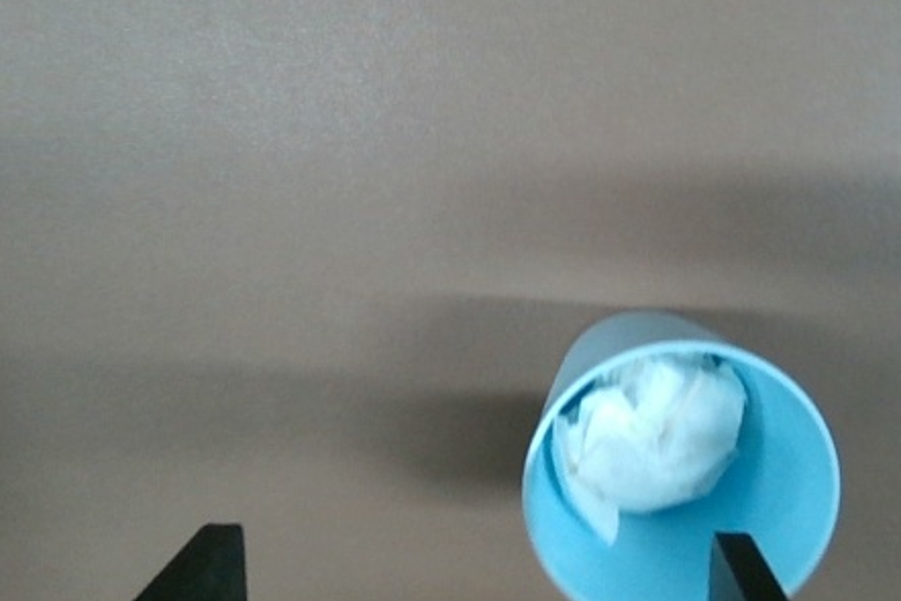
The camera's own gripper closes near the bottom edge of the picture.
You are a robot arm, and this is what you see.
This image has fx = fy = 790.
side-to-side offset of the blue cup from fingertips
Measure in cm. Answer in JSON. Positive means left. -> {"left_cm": -4.1}
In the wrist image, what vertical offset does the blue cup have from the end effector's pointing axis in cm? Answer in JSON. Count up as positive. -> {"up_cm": -2.6}
